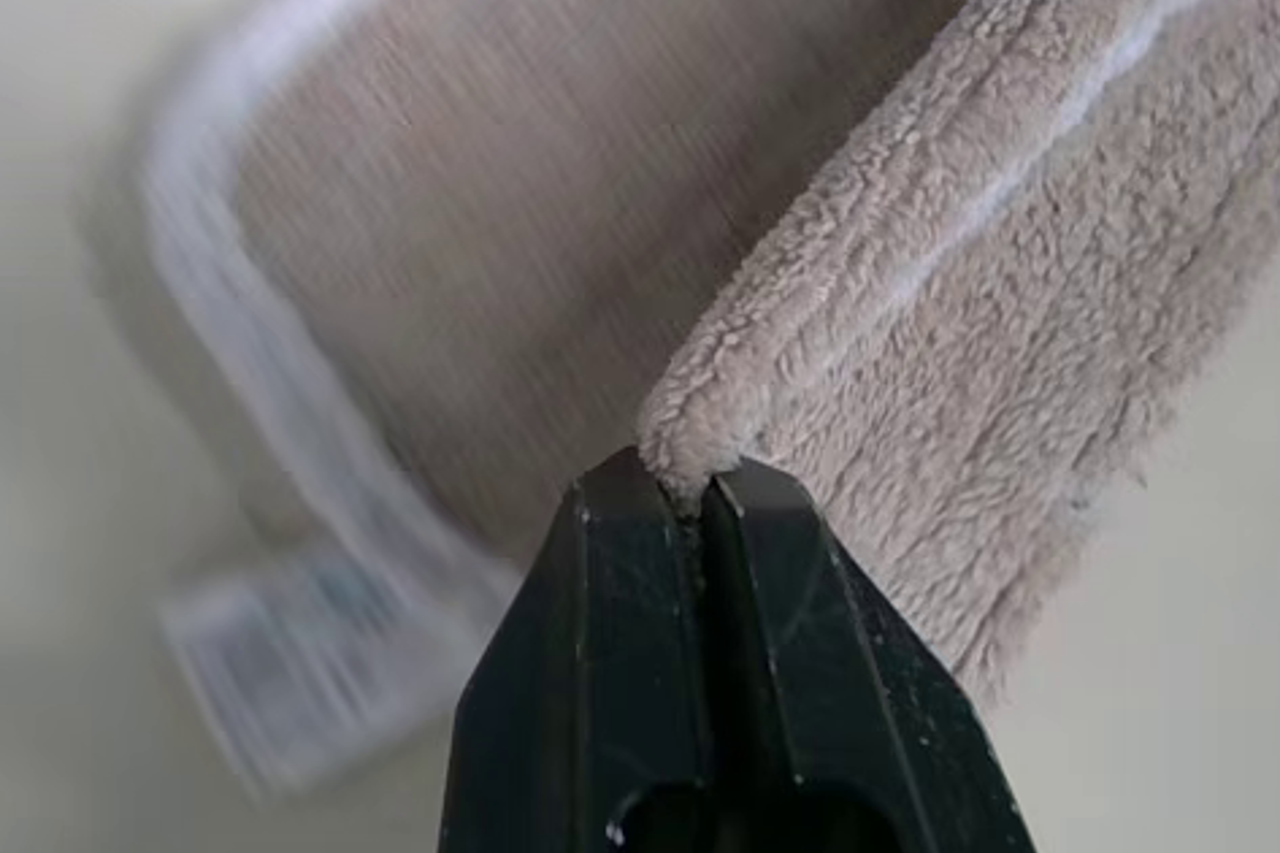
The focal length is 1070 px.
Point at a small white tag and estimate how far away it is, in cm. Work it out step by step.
Pixel: (274, 656)
Opposite edges: (205, 714), (408, 606)
Apparent span = sqrt((408 - 205)^2 + (714 - 606)^2) = 230 px
Real span ≈ 2.6 cm
Depth = focal length * real span / apparent span = 1070 * 2.6 / 230 = 12.1 cm
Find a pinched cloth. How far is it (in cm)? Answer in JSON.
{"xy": [910, 402], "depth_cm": 11.3}
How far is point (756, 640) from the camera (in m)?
0.07
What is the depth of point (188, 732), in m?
0.12
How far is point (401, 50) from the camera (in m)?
0.14
